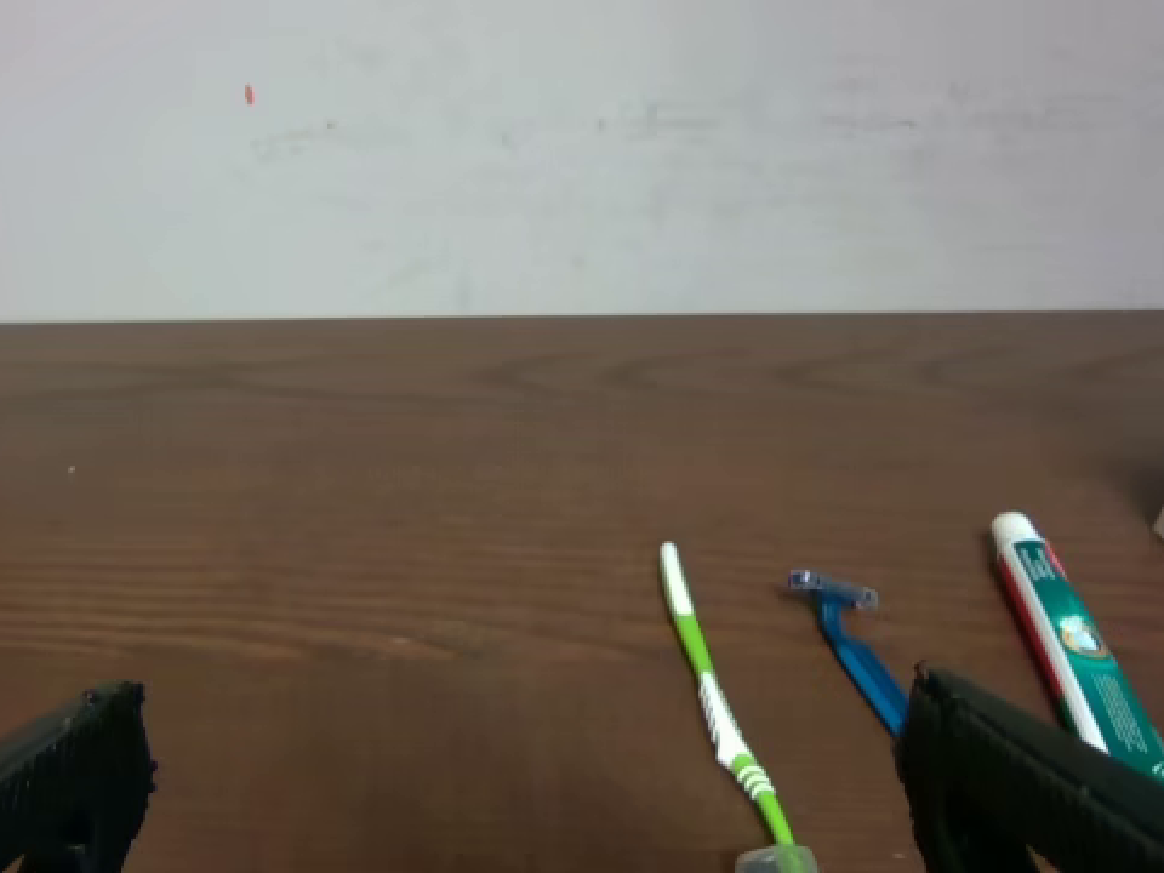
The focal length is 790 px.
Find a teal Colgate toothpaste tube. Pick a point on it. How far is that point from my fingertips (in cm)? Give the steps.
Where the fingertips would meet: at (499, 717), depth ≈ 9.5 cm
Teal Colgate toothpaste tube: at (1102, 711), depth ≈ 27.2 cm
Ahead = object depth - fingertip depth = 27.2 - 9.5 = 17.7 cm
Right of the fingertips ≈ 20.9 cm
Down from the fingertips ≈ 6.2 cm
Straight-line distance = sqrt(ahead^2 + right^2 + down^2) = sqrt(17.7^2 + 20.9^2 + 6.2^2) = 28.1 cm
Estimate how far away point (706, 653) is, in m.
0.309
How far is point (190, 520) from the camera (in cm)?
40.6
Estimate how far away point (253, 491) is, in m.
0.428
